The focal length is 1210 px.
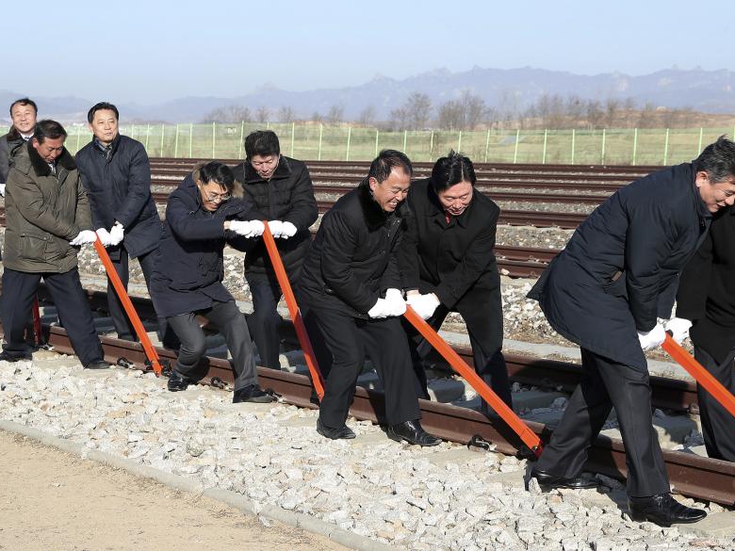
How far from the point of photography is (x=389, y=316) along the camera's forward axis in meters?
6.91

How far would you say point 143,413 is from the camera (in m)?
7.85

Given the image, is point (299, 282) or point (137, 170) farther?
point (137, 170)

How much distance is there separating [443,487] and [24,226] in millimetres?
4408

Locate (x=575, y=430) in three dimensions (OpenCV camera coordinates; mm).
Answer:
(1032, 772, 5989)

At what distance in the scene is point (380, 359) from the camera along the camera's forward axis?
279 inches

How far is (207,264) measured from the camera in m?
8.15

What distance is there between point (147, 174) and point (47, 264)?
104 centimetres

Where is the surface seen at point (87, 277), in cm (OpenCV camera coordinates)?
(-333, 2, 1451)

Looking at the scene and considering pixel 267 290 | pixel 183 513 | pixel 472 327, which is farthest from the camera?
pixel 267 290

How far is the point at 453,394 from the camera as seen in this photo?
27.8 feet

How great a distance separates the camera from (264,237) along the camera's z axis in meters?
8.01

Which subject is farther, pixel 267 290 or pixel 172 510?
pixel 267 290

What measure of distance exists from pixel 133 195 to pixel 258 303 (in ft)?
5.10

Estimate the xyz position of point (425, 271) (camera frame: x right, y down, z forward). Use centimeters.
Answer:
(34, -2, 713)

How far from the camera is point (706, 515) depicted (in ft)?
18.2

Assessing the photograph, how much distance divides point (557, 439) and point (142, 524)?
6.75 feet

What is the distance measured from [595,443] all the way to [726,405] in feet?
3.16

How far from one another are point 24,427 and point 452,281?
285 centimetres

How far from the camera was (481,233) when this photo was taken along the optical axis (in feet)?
22.4

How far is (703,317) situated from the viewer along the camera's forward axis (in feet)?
19.8

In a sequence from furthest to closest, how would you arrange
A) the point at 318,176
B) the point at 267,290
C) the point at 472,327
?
the point at 318,176, the point at 267,290, the point at 472,327

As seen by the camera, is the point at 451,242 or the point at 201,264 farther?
the point at 201,264
